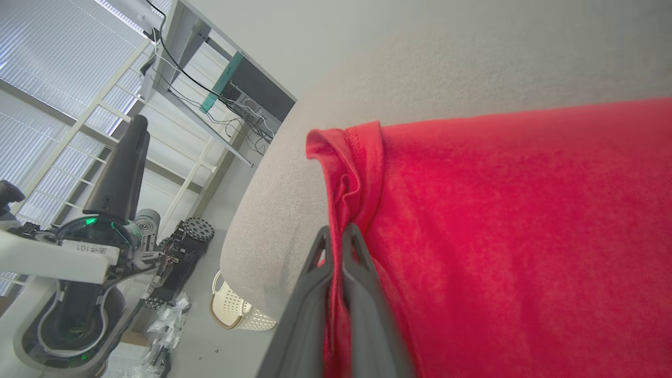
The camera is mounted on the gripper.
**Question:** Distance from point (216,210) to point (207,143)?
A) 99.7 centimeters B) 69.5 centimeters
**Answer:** B

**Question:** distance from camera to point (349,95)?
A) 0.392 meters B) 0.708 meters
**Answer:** A

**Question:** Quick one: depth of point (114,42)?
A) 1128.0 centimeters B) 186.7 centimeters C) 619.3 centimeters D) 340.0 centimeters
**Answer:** B

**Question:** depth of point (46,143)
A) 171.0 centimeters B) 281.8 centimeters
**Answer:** A

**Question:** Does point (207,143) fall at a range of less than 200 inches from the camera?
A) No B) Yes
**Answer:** B

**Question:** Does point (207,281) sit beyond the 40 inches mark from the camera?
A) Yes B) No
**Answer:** A

